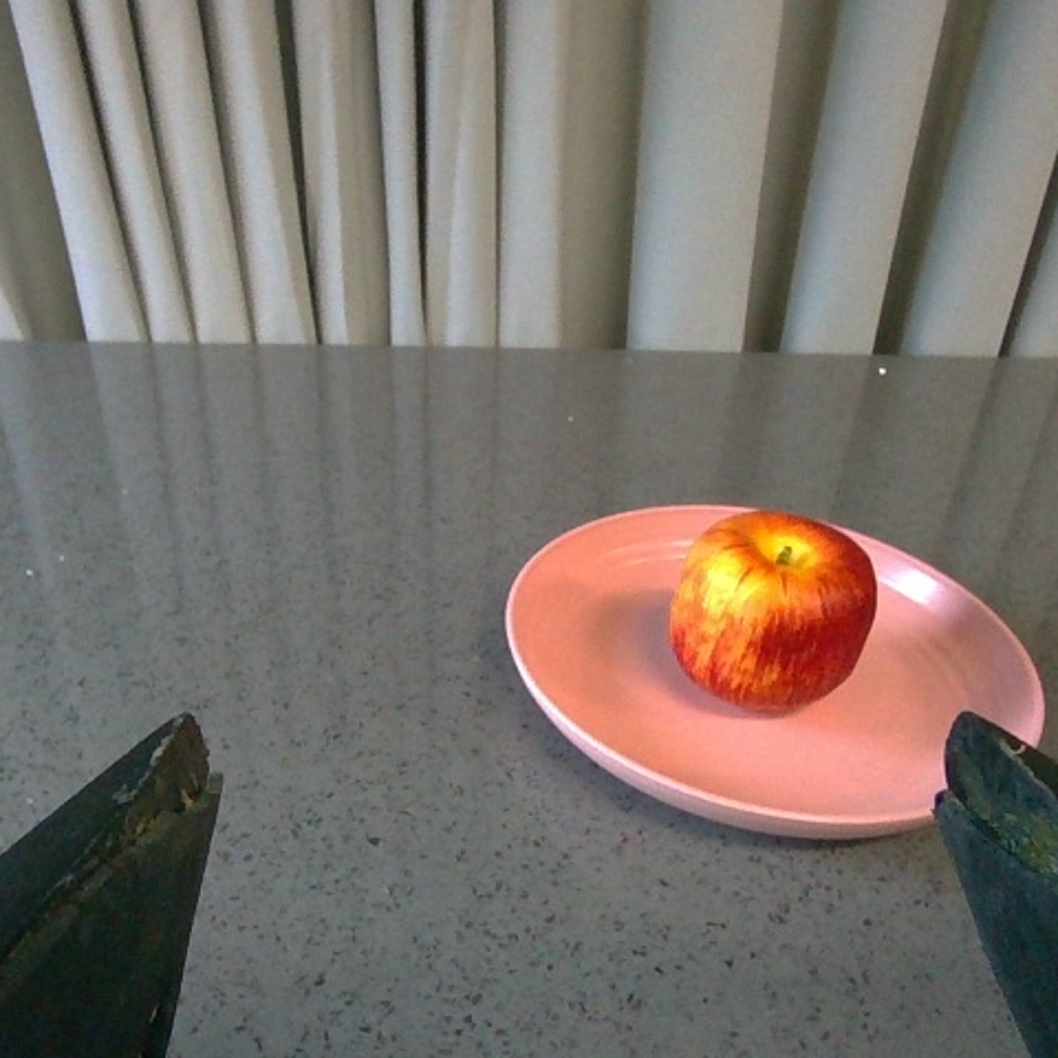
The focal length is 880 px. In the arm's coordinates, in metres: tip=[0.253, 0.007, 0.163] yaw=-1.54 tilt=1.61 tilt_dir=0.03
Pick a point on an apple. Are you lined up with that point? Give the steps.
Apple: at (772, 609)
Where the gripper would land if lowered straight down: below the picture
Error right in the picture ≈ 0.091 m
Error up in the picture ≈ 0.168 m
Picture right, in the arm's axes = (cos(yaw), sin(yaw)) = (cos(-1.54), sin(-1.54)) = (0.031, -1.000)
Picture up, in the arm's axes = (-sin(yaw), cos(yaw)) = (1.000, 0.031)
Move = error right × picture right + error up × picture up = 0.091 × (0.031, -1.000) + 0.168 × (1.000, 0.031) = (0.171, -0.086) m
New position = tip + move = (0.253, 0.007) + (0.171, -0.086) = (0.424, -0.079) m
Distance to move = √(0.171² + (-0.086)²) = 0.191 m
Lined up (within 0.02 m)? 0.191 ≥ 0.02, so no
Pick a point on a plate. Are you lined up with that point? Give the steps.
Plate: at (616, 695)
Where the gripper would land if lowered straight down: below the picture
Error right in the picture ≈ 0.048 m
Error up in the picture ≈ 0.193 m
Picture right, in the arm's axes = (cos(yaw), sin(yaw)) = (cos(-1.54), sin(-1.54)) = (0.031, -1.000)
Picture up, in the arm's axes = (-sin(yaw), cos(yaw)) = (1.000, 0.031)
Move = error right × picture right + error up × picture up = 0.048 × (0.031, -1.000) + 0.193 × (1.000, 0.031) = (0.194, -0.042) m
New position = tip + move = (0.253, 0.007) + (0.194, -0.042) = (0.447, -0.035) m
Distance to move = √(0.194² + (-0.042)²) = 0.198 m
Lined up (within 0.02 m)? 0.198 ≥ 0.02, so no
